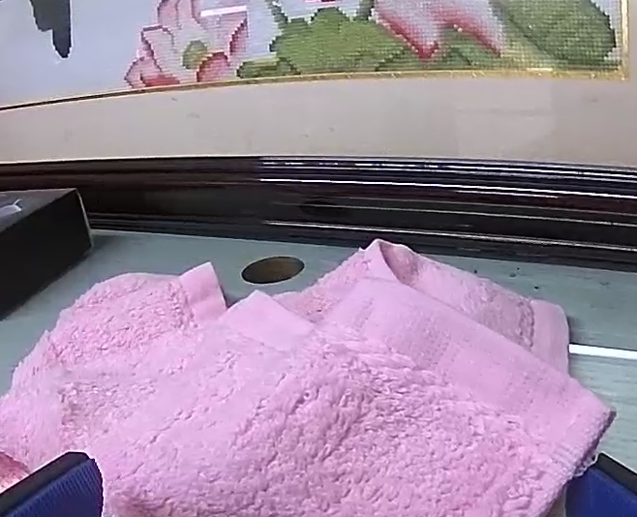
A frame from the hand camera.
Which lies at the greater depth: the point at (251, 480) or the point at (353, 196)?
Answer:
point at (353, 196)
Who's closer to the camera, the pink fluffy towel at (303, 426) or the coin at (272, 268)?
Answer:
pink fluffy towel
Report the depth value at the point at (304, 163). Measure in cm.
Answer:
42.1
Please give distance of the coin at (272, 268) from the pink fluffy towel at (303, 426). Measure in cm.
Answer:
25.7
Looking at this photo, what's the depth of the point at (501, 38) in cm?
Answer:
35.2
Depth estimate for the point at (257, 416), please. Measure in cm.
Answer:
15.7
